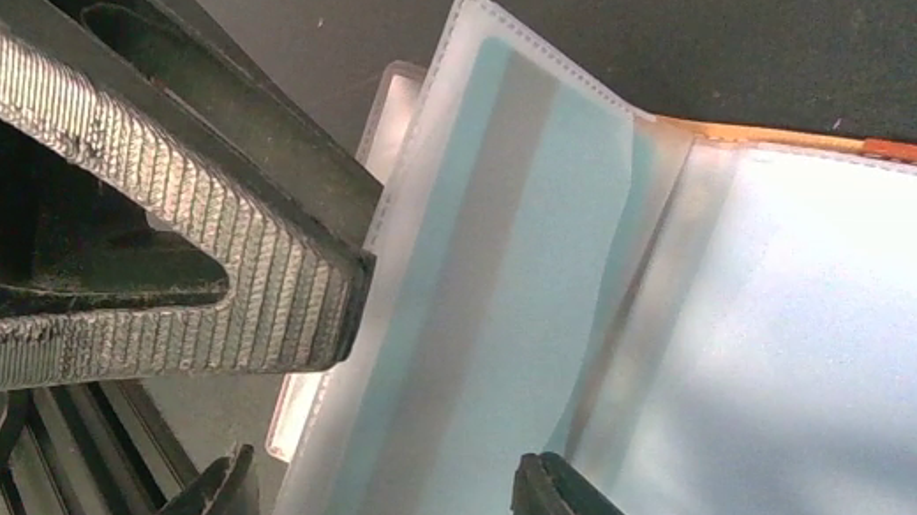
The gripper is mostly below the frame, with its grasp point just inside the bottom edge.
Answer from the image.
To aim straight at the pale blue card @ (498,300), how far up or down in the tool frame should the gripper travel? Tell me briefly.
Estimate: 1.5 cm up.

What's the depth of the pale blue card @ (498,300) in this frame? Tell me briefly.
11.4 cm or so.

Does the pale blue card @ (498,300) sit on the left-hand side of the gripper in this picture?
nope

